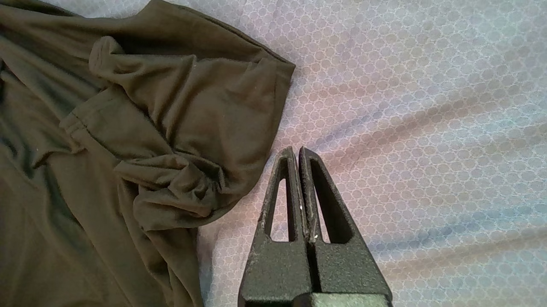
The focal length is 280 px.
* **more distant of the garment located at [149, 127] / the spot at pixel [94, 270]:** The spot at pixel [94, 270].
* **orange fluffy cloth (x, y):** Can't see any orange fluffy cloth.
